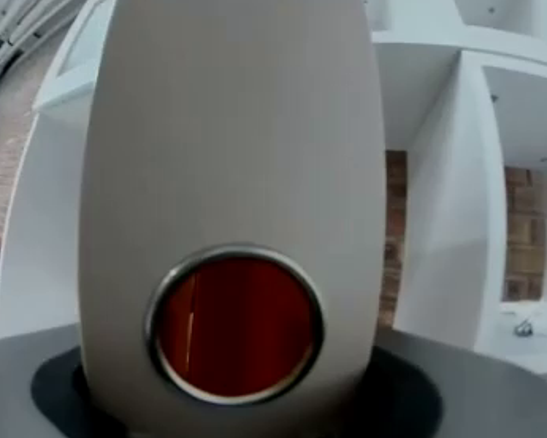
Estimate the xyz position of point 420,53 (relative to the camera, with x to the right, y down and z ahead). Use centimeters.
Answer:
(14.4, -14.8, 18.1)

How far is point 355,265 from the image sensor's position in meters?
0.066

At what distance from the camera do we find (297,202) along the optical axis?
0.061m

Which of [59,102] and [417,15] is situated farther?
[59,102]

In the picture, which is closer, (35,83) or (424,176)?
(424,176)

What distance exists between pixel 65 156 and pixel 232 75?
599mm

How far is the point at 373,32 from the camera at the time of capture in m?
0.180

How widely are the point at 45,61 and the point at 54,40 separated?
223 millimetres

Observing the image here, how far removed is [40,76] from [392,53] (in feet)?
6.666

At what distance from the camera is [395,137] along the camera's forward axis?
350 millimetres

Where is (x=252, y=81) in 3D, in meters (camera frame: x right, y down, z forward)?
(-0.004, -0.035, 0.056)

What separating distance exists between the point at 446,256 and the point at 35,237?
69.7 centimetres

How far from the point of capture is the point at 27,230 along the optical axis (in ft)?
1.150

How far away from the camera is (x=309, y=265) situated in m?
0.063

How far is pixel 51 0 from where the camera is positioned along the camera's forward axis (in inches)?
31.25

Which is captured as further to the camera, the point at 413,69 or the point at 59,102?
the point at 59,102

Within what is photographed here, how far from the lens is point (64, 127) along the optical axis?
1.297 ft

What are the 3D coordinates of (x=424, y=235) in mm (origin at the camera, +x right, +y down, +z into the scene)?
(186, 23, 281)

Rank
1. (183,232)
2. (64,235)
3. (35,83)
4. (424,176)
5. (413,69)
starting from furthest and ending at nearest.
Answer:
(35,83)
(64,235)
(424,176)
(413,69)
(183,232)

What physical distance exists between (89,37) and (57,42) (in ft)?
5.369

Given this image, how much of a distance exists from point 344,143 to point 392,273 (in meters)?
0.439

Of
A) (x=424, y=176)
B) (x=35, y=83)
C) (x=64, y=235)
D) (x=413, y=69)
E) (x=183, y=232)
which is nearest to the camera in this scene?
(x=183, y=232)

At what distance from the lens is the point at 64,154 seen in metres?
0.411
